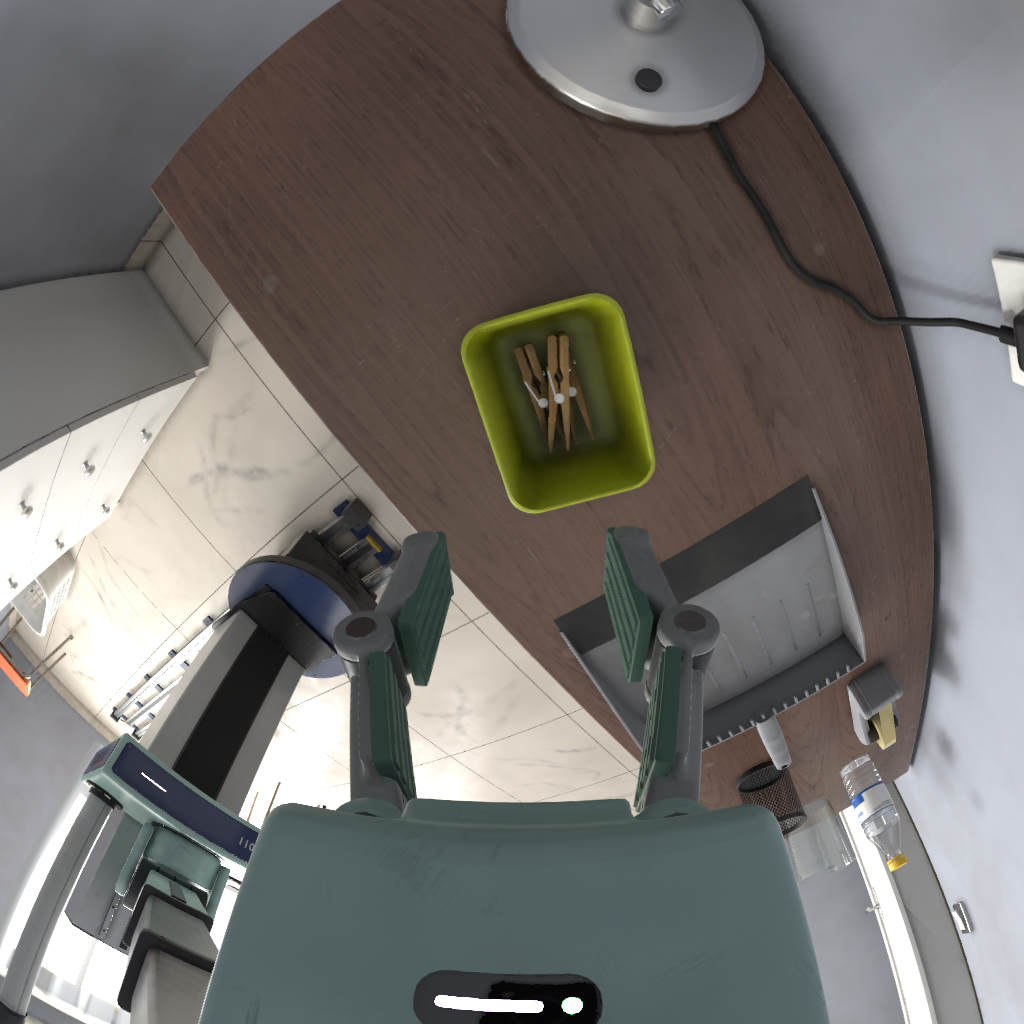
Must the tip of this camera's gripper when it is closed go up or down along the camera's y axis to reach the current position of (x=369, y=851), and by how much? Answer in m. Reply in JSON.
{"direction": "down", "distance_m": 0.020}

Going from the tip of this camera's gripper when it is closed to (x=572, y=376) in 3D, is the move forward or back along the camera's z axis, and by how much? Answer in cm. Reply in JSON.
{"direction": "forward", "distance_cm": 13.0}

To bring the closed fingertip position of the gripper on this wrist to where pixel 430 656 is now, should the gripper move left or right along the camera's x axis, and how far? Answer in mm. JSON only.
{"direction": "left", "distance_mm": 27}

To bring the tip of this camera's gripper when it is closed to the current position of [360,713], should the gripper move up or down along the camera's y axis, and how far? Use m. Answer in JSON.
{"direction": "down", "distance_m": 0.017}

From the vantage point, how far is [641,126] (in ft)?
0.63

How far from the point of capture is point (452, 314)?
0.859ft

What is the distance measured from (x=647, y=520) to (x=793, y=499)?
0.12 m

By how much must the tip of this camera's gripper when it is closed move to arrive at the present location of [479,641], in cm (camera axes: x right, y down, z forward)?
(-11.2, 40.8, 131.8)

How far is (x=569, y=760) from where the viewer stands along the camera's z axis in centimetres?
179.3

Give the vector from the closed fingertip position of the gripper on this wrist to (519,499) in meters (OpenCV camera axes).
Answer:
(0.000, -0.029, 0.124)

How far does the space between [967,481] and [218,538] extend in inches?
68.94

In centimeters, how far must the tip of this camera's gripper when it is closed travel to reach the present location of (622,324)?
14.5

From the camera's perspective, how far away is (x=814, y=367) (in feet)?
0.86

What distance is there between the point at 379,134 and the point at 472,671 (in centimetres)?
154.4

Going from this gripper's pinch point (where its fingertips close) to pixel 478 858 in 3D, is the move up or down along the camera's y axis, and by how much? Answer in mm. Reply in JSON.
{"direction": "down", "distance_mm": 19}

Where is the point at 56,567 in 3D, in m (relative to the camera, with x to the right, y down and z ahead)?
(-2.054, 0.250, 1.277)

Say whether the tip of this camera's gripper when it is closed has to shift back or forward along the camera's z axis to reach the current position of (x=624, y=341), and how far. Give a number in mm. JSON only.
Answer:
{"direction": "forward", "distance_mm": 78}

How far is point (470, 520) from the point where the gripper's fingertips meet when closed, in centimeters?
19.8

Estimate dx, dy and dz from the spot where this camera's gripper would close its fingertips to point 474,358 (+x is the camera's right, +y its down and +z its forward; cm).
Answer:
(-2.4, -10.4, 9.6)

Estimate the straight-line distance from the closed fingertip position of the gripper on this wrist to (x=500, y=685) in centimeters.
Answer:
154.4
